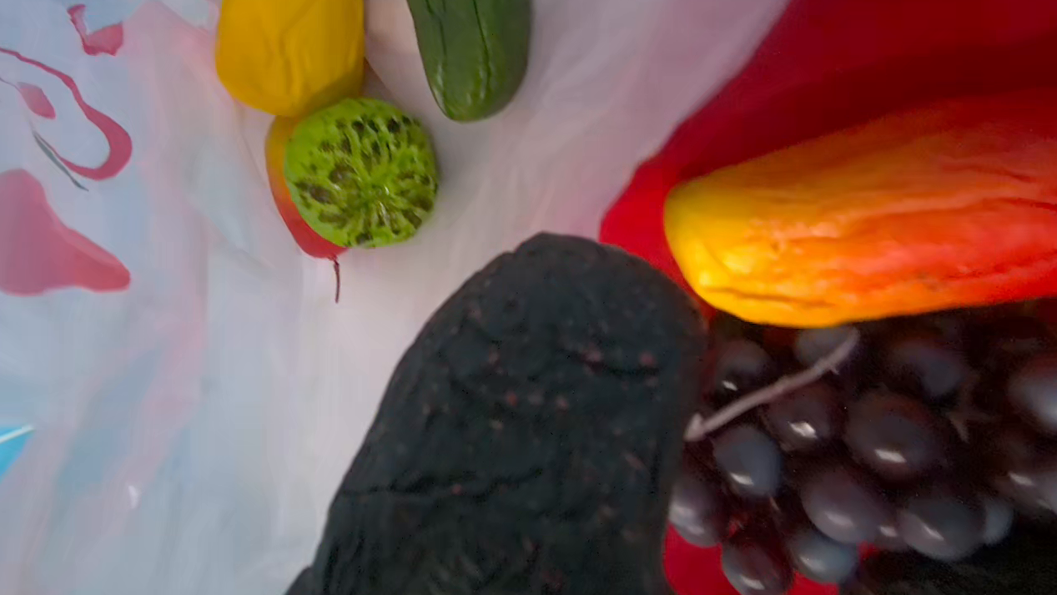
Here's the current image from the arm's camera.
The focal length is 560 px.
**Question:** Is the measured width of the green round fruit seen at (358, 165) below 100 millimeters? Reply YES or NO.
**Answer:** YES

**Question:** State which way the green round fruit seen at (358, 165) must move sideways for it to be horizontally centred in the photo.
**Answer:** right

